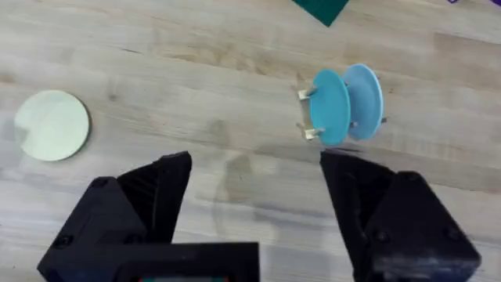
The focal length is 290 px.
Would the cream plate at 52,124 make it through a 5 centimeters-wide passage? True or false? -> false
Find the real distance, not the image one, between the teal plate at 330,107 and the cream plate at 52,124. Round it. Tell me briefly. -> Straight line: 45 centimeters.
